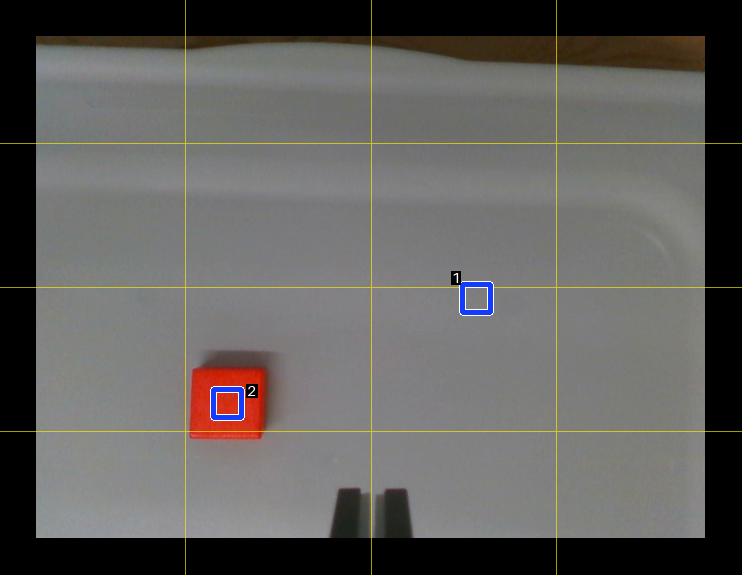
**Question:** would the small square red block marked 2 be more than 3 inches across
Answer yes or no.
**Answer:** No.

